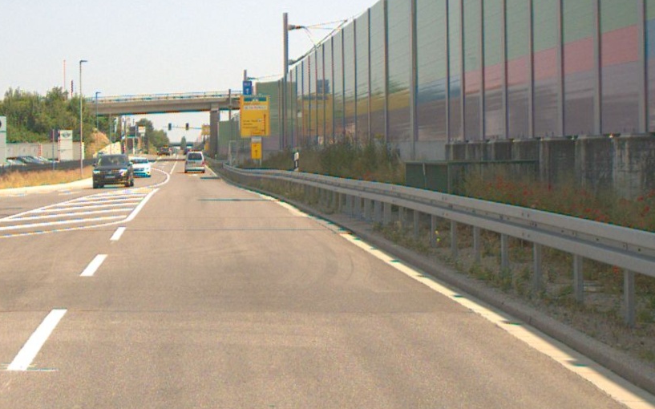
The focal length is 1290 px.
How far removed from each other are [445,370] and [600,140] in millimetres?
11989

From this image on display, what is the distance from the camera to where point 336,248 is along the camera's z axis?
19.1 m

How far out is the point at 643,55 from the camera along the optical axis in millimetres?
18911

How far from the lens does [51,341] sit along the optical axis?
9.57 m

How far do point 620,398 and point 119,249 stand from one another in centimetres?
1180

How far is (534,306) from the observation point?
11.7 m

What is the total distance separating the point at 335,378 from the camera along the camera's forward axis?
27.4 ft

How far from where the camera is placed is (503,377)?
8572 millimetres

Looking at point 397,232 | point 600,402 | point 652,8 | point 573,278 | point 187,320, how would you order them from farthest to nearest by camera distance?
1. point 397,232
2. point 652,8
3. point 573,278
4. point 187,320
5. point 600,402

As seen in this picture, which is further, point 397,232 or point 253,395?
point 397,232

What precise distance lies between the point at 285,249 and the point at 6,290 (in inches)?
254

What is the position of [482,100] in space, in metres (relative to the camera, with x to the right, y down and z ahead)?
(3.38, -2.18, 28.72)

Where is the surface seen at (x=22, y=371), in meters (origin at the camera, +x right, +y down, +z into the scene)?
(-1.99, 1.04, 8.41)

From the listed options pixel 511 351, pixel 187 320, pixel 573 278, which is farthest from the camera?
pixel 573 278

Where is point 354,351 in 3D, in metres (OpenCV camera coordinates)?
(0.19, 0.99, 9.24)

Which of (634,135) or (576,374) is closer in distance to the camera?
(576,374)

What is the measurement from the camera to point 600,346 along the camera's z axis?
955cm

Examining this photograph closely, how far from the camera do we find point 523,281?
1371 cm

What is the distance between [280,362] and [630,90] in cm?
1210

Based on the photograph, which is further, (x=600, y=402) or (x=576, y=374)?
(x=576, y=374)

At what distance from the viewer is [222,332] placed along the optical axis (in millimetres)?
10133

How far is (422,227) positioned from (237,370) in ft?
44.1

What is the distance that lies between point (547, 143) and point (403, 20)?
17.1 m
